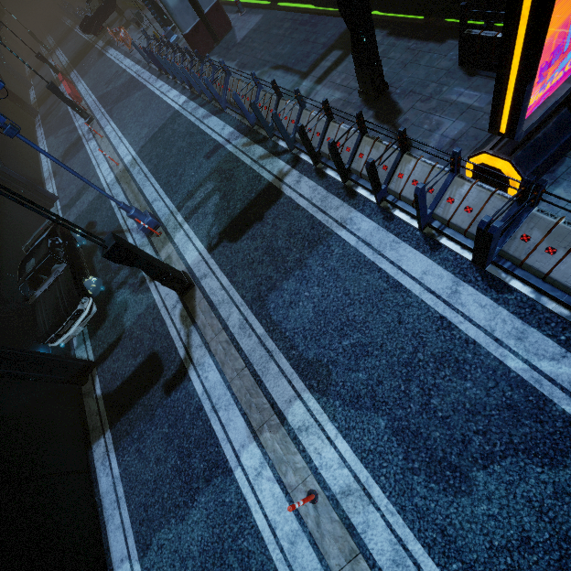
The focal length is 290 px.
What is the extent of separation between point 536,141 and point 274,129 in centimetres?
690

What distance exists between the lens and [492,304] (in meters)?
4.97

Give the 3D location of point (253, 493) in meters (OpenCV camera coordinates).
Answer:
(-0.60, 3.95, 5.52)

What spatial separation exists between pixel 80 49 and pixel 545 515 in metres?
43.4

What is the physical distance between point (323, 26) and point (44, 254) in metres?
12.4

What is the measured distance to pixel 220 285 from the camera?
26.4ft

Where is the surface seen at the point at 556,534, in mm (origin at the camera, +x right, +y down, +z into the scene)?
(3437, 3159, 3679)

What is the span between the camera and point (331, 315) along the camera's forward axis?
20.4 ft

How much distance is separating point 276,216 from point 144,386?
230 inches

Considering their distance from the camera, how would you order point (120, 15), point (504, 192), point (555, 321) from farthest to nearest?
point (120, 15), point (504, 192), point (555, 321)

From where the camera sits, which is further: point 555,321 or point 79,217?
point 79,217

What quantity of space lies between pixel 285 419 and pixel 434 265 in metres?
4.21

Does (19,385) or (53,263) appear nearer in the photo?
(19,385)

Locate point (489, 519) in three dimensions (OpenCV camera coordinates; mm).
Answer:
(2804, 3219, 4001)

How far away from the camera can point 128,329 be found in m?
9.08

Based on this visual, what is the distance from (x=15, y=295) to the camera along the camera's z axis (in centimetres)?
1000

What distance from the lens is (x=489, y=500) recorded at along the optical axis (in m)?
4.07

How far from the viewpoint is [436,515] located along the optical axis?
14.0 feet

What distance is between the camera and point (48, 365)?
26.7 ft

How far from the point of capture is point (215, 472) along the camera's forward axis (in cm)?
602

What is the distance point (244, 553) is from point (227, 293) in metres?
5.34

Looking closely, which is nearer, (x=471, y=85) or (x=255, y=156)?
(x=471, y=85)

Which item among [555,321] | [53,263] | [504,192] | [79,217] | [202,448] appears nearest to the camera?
[555,321]
